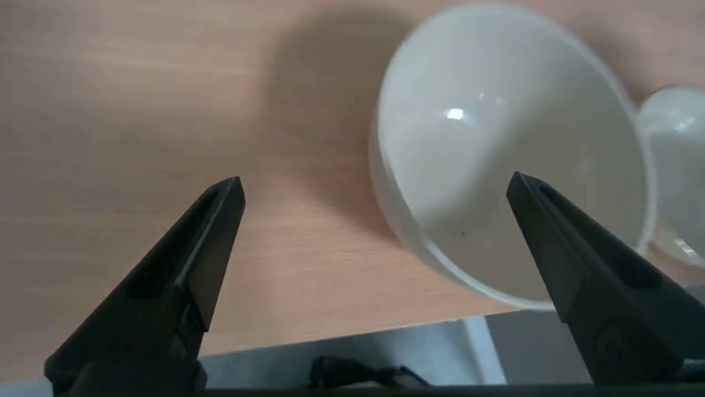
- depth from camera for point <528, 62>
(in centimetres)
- 18.9 centimetres
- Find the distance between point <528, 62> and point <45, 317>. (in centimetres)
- 24.8 centimetres
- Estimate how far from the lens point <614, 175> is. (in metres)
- 0.184 metres
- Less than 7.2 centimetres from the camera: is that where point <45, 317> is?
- no
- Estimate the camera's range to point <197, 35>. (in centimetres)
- 19.3 centimetres
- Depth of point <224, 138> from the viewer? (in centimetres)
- 18.0 centimetres
